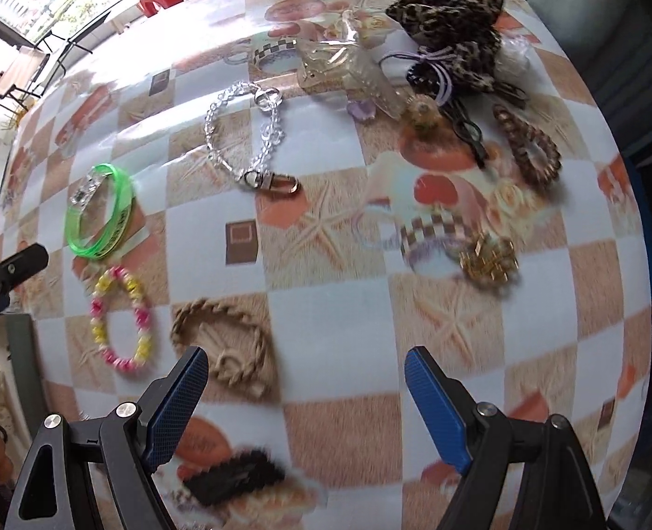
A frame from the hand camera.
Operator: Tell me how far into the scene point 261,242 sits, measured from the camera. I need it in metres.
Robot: 0.159
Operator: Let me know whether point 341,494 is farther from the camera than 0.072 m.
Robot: yes
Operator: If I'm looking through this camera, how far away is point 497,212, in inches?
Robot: 5.9
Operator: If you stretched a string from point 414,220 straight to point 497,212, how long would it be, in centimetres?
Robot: 5.5
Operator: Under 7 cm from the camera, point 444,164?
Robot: no
